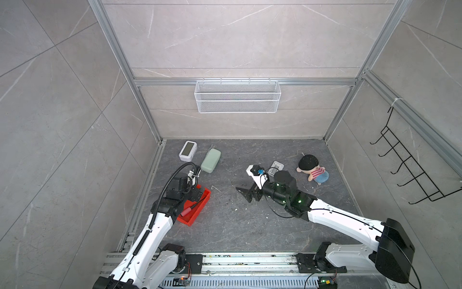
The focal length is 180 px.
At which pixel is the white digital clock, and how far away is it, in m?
(189, 149), 1.116 m
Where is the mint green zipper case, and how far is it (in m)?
(208, 165), 1.047 m
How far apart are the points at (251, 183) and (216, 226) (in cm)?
30.6
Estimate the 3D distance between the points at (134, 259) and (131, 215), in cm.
60.3
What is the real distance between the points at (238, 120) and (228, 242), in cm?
72.1
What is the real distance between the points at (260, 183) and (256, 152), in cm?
51.7
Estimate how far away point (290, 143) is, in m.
1.220
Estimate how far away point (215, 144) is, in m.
1.206
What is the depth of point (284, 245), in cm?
80.0
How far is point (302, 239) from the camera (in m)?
0.821
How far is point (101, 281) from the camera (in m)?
0.387
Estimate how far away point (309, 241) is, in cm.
81.5
